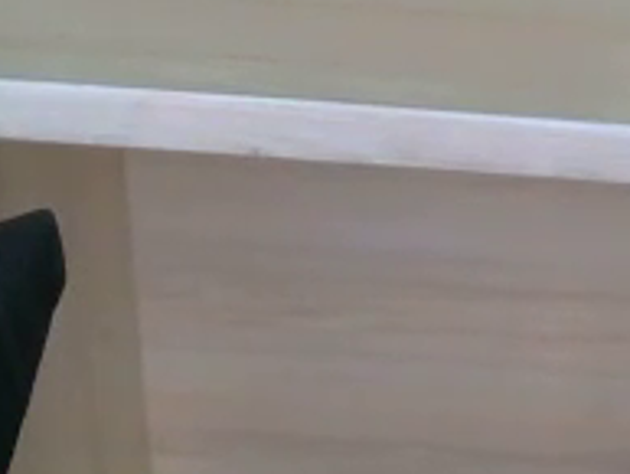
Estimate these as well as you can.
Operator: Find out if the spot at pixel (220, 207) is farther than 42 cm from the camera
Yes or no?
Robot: Yes.
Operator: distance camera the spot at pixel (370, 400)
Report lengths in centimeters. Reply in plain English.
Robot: It's 97.1 cm away.
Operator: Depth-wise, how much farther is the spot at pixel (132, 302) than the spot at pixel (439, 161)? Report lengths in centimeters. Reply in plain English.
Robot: Roughly 57.6 cm.
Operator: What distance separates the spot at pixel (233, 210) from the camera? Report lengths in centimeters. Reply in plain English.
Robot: I'd estimate 85.0 cm.
